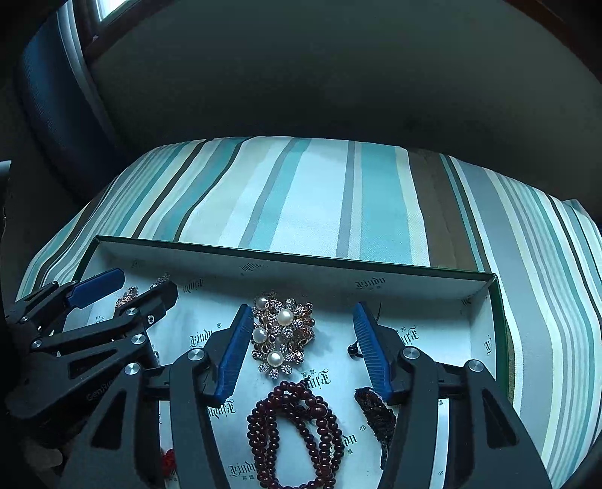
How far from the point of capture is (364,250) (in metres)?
0.17

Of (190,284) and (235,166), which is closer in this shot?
(190,284)

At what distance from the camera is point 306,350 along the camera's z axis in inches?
5.00

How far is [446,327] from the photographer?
0.400 ft

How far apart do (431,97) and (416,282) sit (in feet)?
1.11

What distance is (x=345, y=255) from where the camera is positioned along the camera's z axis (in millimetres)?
163

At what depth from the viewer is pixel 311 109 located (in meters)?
0.35

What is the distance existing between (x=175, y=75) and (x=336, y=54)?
35.4 cm

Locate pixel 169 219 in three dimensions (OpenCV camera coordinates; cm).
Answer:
(-14.4, -3.5, 21.6)

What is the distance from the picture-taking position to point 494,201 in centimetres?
20.0

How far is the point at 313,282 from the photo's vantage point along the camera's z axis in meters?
0.14

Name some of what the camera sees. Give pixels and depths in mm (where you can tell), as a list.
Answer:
- dark red bead string [297, 429]
- dark tassel [376, 414]: 95 mm
- box [482, 297]: 110 mm

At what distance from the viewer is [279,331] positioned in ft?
0.41

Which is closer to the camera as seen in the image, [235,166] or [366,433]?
[366,433]

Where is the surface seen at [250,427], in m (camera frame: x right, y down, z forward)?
(-0.027, 0.090, 0.090)

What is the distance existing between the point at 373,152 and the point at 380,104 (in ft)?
0.48

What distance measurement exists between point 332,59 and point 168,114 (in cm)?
39.9

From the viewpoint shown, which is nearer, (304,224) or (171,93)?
(304,224)
